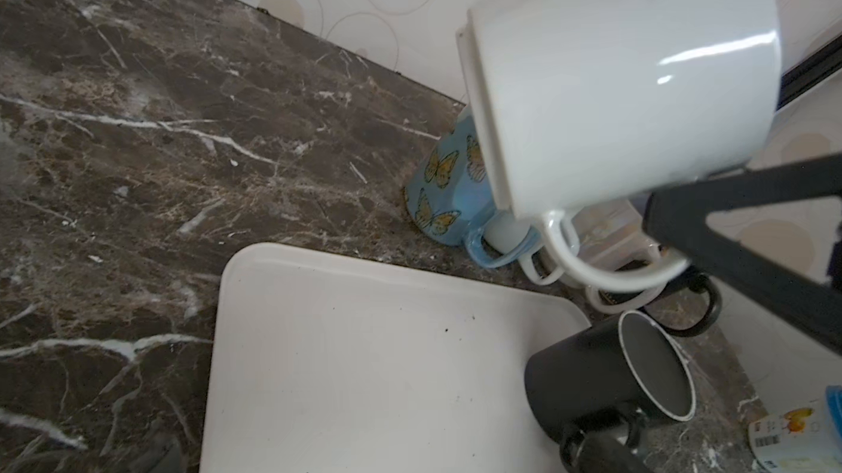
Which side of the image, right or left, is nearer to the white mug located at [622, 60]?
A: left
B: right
B

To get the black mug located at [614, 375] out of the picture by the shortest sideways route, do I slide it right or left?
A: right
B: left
A

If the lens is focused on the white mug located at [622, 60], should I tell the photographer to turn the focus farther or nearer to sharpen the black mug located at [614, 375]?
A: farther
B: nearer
A

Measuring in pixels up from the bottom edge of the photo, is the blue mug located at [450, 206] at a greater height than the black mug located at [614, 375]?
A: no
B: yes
B

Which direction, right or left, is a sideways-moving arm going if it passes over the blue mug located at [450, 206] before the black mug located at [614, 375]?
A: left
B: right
B

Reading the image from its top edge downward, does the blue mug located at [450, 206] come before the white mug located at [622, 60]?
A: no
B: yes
A

